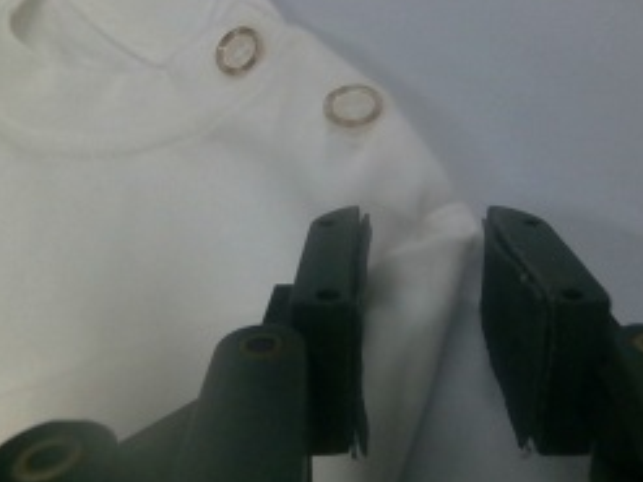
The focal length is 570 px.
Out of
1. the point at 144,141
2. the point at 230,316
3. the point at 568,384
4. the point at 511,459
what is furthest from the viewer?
the point at 144,141

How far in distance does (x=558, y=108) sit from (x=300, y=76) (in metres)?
0.059

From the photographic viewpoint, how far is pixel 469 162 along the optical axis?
11.3 centimetres

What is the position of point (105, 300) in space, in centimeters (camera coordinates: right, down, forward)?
(-4.6, 1.3, 12.7)

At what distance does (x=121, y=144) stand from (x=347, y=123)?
0.057 metres

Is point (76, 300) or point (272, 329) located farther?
point (76, 300)

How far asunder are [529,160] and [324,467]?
2.72 inches

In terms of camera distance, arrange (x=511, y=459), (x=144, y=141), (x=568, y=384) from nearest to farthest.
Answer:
(x=568, y=384) → (x=511, y=459) → (x=144, y=141)

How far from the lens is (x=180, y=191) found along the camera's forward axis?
13.1 centimetres

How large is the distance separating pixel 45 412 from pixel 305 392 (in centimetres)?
8.3

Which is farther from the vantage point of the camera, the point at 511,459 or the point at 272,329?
the point at 511,459

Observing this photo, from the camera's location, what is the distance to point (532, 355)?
0.228ft

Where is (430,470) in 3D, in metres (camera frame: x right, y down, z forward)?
(0.019, 0.039, 0.097)

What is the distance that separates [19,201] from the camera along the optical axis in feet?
0.473

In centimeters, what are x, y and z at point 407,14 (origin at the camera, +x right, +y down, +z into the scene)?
(2.0, -5.4, 13.1)

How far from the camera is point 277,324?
72 millimetres

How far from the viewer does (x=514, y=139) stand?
0.368ft

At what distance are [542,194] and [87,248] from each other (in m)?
0.100

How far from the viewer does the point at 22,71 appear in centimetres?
16.1

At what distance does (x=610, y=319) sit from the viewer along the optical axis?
65 millimetres

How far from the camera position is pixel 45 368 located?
125 millimetres

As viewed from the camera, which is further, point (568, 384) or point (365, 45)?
point (365, 45)

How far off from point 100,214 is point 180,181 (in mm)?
21
